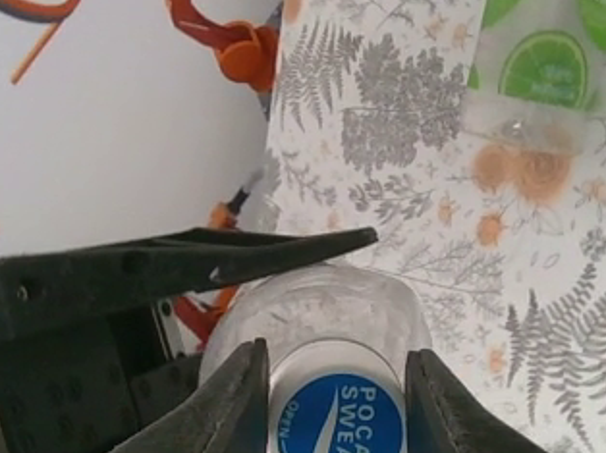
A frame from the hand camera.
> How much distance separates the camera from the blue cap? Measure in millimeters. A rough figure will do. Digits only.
136
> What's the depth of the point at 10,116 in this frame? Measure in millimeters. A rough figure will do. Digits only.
706
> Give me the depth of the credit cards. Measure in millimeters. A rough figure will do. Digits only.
Not in this picture.
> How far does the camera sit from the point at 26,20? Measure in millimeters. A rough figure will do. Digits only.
700
